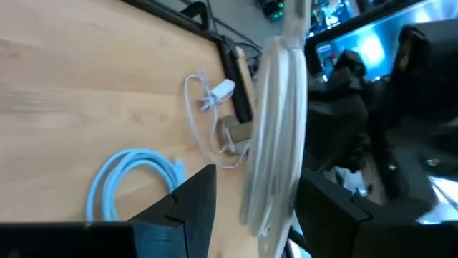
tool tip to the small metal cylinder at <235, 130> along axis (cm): 40.5
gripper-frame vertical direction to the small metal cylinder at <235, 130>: down
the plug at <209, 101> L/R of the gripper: left
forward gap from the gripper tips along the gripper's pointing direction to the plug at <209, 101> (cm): 38.7
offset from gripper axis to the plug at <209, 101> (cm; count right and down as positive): (-5.8, 5.3)
